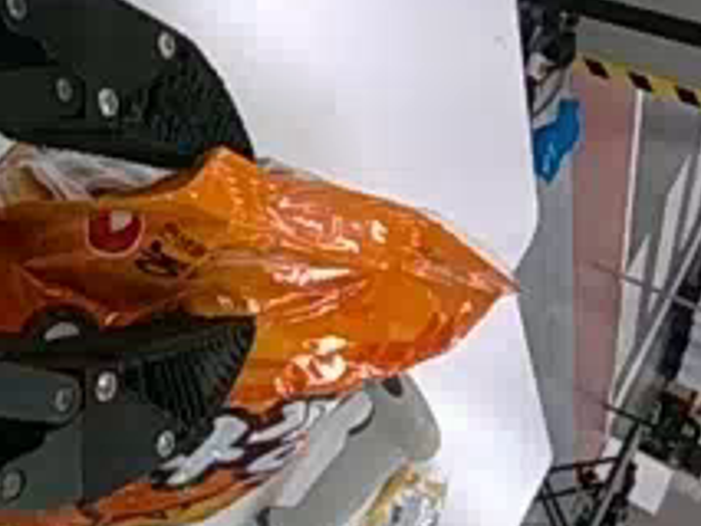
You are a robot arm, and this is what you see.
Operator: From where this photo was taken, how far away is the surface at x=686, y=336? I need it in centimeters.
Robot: About 1012.7 cm.
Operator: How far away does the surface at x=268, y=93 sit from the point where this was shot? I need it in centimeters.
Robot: About 38.8 cm.
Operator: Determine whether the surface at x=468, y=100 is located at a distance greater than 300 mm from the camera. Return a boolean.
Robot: True
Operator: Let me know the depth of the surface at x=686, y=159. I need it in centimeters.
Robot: About 574.4 cm.
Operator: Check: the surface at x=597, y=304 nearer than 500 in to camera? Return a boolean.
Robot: True
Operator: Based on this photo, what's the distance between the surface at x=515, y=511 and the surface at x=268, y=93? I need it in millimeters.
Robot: About 1439 mm.
